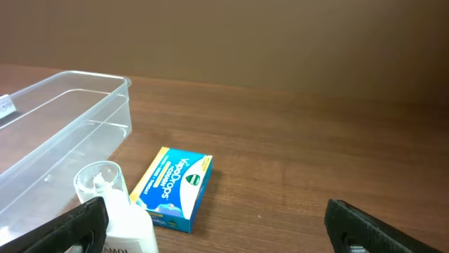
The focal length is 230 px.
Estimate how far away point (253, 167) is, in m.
0.37
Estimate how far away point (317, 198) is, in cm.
32.2
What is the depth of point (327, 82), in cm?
59.4
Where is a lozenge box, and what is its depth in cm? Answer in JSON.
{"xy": [167, 192], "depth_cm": 27.8}
